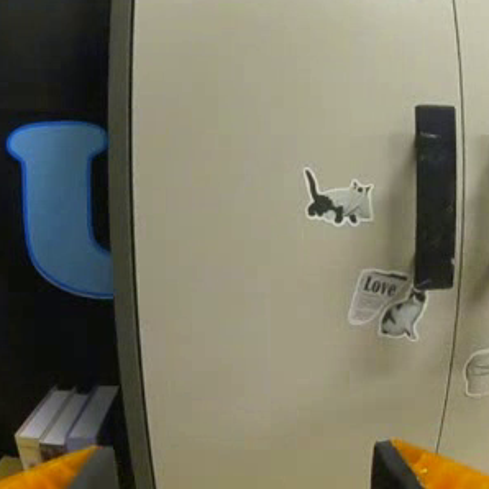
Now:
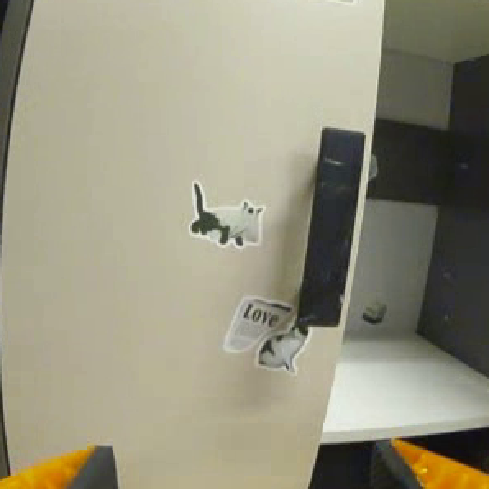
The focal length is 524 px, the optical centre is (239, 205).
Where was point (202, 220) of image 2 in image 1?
[317, 203]
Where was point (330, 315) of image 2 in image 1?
[444, 278]
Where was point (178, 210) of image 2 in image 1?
[293, 197]
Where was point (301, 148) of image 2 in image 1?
[398, 126]
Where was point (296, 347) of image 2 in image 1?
[415, 312]
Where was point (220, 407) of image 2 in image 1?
[351, 381]
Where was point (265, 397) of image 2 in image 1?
[390, 366]
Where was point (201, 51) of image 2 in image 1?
[292, 50]
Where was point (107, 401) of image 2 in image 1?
[239, 387]
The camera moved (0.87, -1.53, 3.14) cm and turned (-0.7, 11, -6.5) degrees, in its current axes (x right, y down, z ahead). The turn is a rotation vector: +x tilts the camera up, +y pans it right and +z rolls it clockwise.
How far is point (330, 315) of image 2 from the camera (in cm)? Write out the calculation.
In image 1: (444, 278)
Lens distortion: too large to triangulate
Depth ≈ 34.7 cm
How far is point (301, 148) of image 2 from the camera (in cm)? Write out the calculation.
In image 1: (398, 126)
Lens distortion: too large to triangulate
Depth ≈ 36.5 cm
